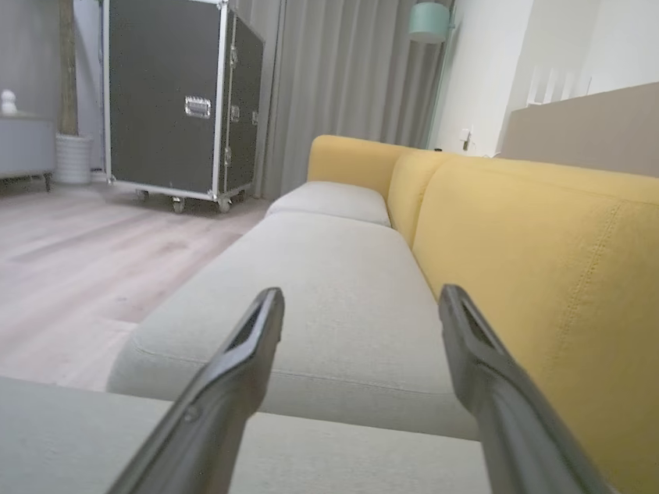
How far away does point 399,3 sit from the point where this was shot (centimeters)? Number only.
315.6

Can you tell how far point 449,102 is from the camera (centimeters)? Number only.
275.8

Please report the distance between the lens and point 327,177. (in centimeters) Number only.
273.0

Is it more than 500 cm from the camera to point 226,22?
no

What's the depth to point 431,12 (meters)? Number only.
2.670

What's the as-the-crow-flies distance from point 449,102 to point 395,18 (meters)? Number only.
0.983

